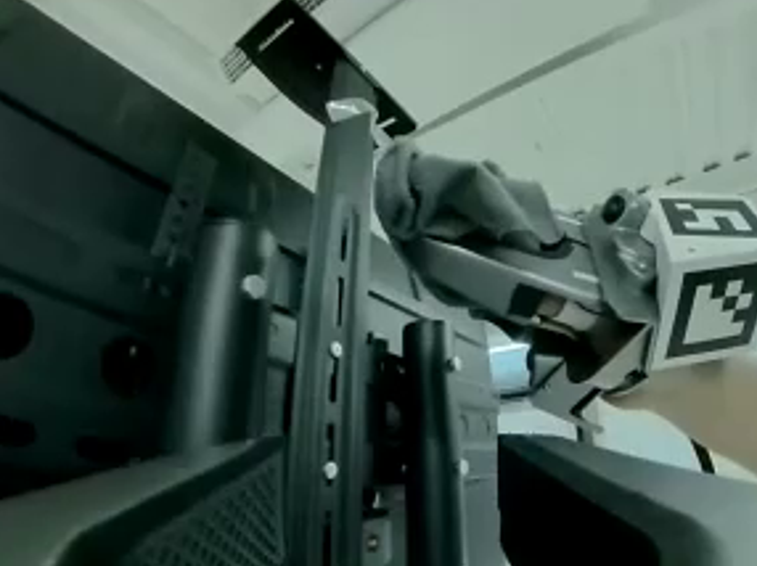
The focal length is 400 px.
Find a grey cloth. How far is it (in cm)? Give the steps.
Pixel: (427, 197)
Edges: (373, 190), (550, 204)
Span in pixels = sqrt((550 - 373)**2 + (204 - 190)**2) = 178 px
True span ~ 9.0 cm
Distance = focal length * true span / span in pixels = 400 * 9.0 / 178 = 20.2 cm
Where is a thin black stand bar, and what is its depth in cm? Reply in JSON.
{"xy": [438, 517], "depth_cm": 29.2}
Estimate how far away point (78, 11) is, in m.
1.34
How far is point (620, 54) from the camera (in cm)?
144.1
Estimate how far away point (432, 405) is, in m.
0.34
